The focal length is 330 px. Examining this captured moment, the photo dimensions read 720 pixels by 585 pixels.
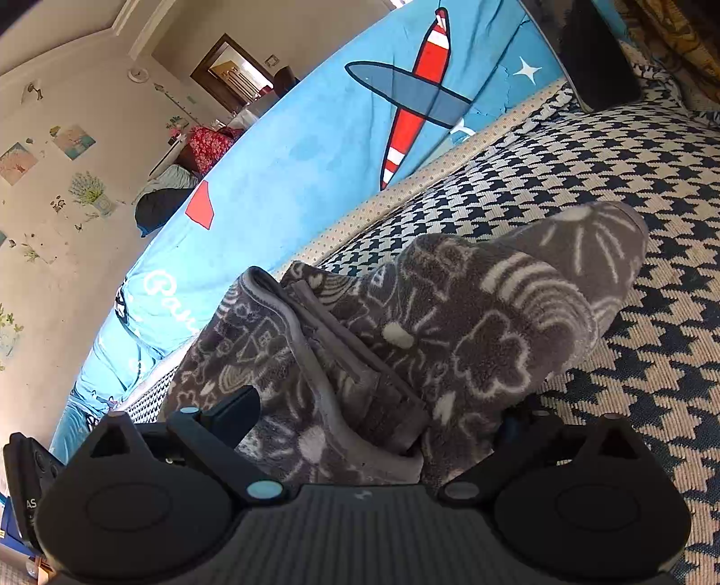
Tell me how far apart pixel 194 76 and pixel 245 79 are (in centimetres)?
74.7

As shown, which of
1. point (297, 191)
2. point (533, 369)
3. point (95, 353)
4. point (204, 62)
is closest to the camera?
point (533, 369)

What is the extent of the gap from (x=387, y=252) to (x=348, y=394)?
17.5 cm

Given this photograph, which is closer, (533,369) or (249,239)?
(533,369)

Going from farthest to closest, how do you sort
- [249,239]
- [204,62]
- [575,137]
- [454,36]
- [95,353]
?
[204,62], [95,353], [249,239], [454,36], [575,137]

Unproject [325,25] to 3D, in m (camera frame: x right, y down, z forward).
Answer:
(-0.438, -3.380, 2.848)

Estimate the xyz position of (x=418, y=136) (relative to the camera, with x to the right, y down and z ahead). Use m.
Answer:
(0.057, -0.179, 0.304)

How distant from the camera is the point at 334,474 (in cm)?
12.2

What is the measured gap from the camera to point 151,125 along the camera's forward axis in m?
2.27

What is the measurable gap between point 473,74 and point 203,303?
0.48 meters

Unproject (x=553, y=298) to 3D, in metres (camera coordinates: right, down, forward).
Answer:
(0.065, -0.005, 0.100)

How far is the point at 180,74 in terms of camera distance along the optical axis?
318.6 cm

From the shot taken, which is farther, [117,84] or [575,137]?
[117,84]

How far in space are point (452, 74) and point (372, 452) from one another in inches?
12.96

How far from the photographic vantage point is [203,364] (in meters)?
0.22

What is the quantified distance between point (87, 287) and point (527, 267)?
2.37 metres

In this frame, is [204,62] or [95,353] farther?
[204,62]

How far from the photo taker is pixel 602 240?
0.10 metres

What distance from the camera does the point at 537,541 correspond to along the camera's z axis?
39mm

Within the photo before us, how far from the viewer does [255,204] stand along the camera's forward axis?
0.38 m

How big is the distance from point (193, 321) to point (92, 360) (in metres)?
0.53

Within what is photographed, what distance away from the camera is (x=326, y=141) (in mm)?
327

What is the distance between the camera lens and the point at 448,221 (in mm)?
252
